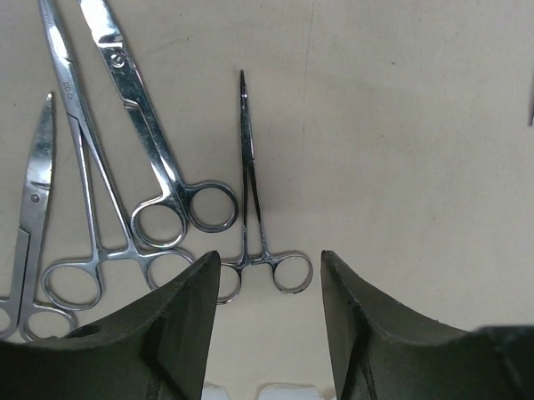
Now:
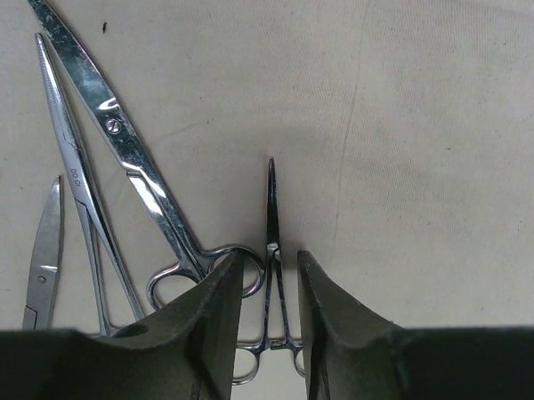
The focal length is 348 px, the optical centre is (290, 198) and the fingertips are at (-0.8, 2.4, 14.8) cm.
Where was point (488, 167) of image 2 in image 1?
[427, 81]
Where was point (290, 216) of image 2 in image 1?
[262, 130]
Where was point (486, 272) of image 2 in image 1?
[434, 182]
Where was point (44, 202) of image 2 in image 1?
[38, 117]
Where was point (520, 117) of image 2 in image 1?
[448, 35]
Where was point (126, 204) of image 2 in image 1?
[116, 121]
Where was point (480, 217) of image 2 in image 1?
[424, 128]
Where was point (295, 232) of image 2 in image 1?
[267, 145]
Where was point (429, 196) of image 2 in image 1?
[381, 108]
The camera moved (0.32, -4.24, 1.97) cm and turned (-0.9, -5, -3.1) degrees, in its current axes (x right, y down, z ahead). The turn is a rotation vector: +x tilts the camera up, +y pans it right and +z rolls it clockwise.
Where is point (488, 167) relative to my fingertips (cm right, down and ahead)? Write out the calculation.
Match in image 1: (427, 81)
Lens distortion: small
With the camera's turn undone = (427, 81) rotated by (0.9, 5, 3.1) degrees = (471, 79)
Shift in y = 79 - 167 = -88 px
Pixels from centre = 79 - 198 = -119 px
Depth = (focal length · move down - pixels from centre · move ahead) / shift = (348 · (-4.24) - (-119) · 1.97) / (-88) = (-1475.52 - (-234.43)) / (-88) = -1241.09 / (-88) = 14.1 cm
Right of the camera = (x - centre x) · depth / focal length = (488 - 290) · 14.1 / 348 = 8.0 cm
Down from the camera = (y - centre y) · depth / focal length = (167 - 198) · 14.1 / 348 = -1.3 cm
From the fingertips = (right, down, depth) - fingertips = (8.0, -1.3, 14.1) - (-0.8, 2.4, 14.8) = (8.8, -3.7, -0.7) cm
Between the fingers? no
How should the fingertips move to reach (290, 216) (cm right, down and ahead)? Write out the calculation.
Match in image 1: (262, 130)
Lens distortion: small
With the camera's turn undone = (262, 130) rotated by (0.9, 5, 3.1) degrees = (296, 124)
Shift in y = 124 - 216 = -92 px
Pixels from centre = 124 - 198 = -74 px
Depth = (focal length · move down - pixels from centre · move ahead) / shift = (348 · (-4.24) - (-74) · 1.97) / (-92) = (-1475.52 - (-145.78)) / (-92) = -1329.74 / (-92) = 14.5 cm
Right of the camera = (x - centre x) · depth / focal length = (290 - 290) · 14.5 / 348 = 0.0 cm
Down from the camera = (y - centre y) · depth / focal length = (216 - 198) · 14.5 / 348 = 0.8 cm
From the fingertips = (right, down, depth) - fingertips = (0.0, 0.8, 14.5) - (-0.8, 2.4, 14.8) = (0.8, -1.6, -0.3) cm
Between the fingers? maybe
